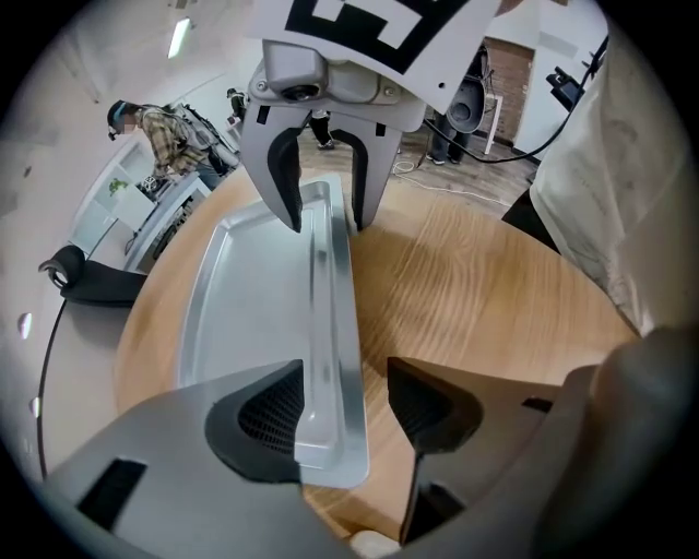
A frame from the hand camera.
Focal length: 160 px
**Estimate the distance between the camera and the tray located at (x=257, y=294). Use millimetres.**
158 mm.

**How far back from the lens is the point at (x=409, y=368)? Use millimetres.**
72 mm.

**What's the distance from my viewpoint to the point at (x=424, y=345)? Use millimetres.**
105 mm.

